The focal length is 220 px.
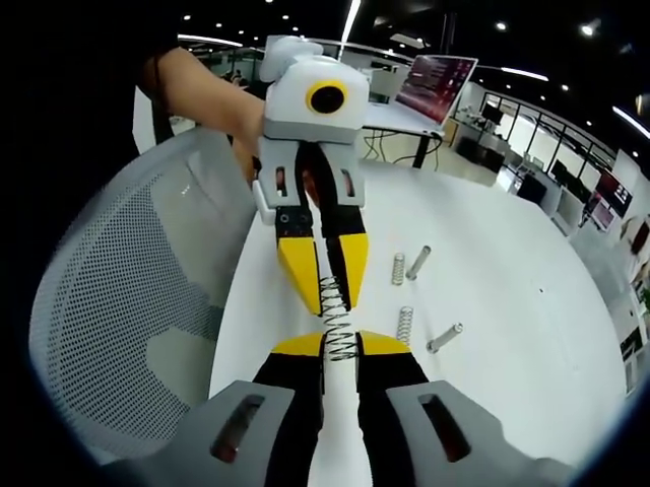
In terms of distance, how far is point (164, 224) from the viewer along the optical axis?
0.19m

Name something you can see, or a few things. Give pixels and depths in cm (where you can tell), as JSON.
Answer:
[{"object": "mesh chair", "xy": [122, 303]}, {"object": "pins", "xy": [418, 261], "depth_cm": 26.8}]

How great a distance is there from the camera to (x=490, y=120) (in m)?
3.15

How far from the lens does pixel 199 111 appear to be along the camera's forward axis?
0.19 meters

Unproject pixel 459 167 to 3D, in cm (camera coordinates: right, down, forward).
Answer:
(236.3, -136.2, 337.1)

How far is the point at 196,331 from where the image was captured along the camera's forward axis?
0.20 meters

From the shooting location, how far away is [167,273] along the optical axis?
0.18 m

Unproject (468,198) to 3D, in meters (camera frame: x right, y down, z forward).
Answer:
(0.405, -0.127, 0.545)

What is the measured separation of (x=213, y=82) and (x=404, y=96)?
66.2cm

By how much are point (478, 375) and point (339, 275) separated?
0.23 metres

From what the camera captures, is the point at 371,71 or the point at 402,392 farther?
the point at 371,71

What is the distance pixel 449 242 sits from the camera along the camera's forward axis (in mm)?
369

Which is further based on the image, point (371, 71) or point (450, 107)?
point (371, 71)

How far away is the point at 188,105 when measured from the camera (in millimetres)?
182

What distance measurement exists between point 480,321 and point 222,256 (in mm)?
383

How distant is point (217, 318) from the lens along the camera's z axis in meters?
0.24

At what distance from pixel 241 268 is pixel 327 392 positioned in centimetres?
18.8
